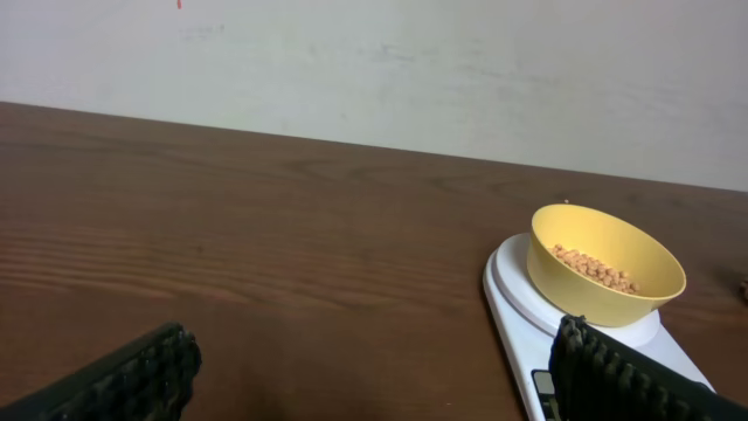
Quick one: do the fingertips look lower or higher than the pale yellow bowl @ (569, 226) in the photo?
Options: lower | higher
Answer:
lower
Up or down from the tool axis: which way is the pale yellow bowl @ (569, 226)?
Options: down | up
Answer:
down
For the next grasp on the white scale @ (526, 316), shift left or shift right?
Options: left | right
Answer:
right
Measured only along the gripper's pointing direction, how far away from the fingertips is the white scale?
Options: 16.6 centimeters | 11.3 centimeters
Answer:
16.6 centimeters
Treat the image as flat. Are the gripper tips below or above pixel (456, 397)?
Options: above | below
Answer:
above
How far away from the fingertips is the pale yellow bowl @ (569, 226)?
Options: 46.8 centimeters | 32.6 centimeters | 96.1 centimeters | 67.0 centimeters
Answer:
32.6 centimeters
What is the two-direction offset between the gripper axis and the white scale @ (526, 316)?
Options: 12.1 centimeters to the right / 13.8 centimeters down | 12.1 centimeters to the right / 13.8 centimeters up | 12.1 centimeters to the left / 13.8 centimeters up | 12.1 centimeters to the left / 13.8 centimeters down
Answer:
12.1 centimeters to the right / 13.8 centimeters down
